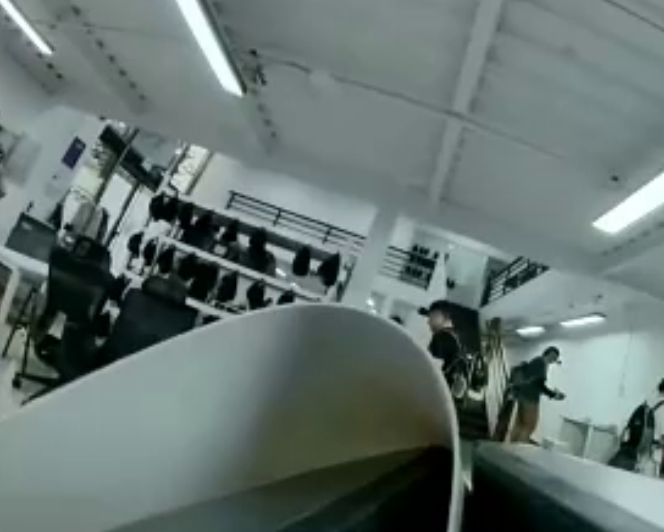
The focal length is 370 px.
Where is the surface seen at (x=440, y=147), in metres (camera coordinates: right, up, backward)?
(0.895, 1.037, -3.010)

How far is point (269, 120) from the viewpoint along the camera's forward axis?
3889 mm

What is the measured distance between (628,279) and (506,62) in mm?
3111

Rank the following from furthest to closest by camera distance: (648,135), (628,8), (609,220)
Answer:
(609,220)
(648,135)
(628,8)

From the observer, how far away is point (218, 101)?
3917 millimetres

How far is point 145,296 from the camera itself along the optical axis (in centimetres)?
265.2

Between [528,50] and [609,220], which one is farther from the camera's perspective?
[609,220]

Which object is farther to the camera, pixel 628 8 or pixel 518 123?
pixel 518 123

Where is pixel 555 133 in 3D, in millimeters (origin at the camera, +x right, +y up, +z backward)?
(1487, 952, -2136)

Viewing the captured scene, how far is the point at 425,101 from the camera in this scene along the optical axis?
2.550 metres

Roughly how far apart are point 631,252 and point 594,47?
2359 millimetres

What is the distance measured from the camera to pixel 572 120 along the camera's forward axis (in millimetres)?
1956

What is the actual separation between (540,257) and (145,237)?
4.064m

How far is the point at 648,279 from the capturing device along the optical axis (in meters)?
3.169

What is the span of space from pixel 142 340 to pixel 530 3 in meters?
2.998

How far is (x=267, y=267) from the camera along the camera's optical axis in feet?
11.420

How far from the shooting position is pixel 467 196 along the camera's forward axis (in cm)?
354.5
